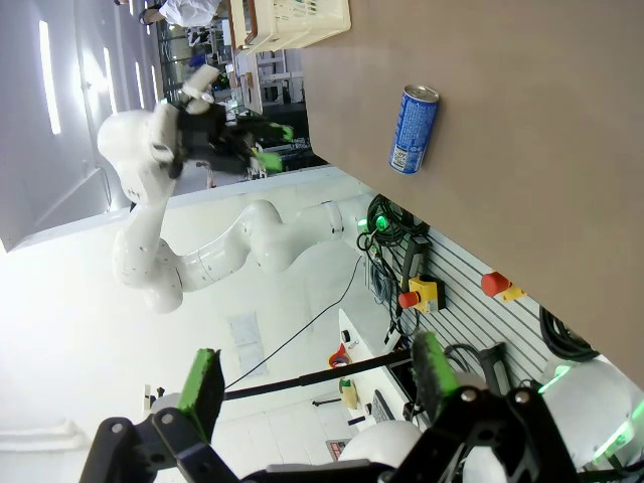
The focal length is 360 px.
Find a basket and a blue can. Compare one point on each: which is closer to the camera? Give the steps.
Basket: at (267, 25), depth: about 59.8 cm
Blue can: at (419, 105), depth: about 46.0 cm
Compare the depths: 46.0 < 59.8
Answer: blue can
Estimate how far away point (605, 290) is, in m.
0.279
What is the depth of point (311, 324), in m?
2.337
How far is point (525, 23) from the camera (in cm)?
28.4
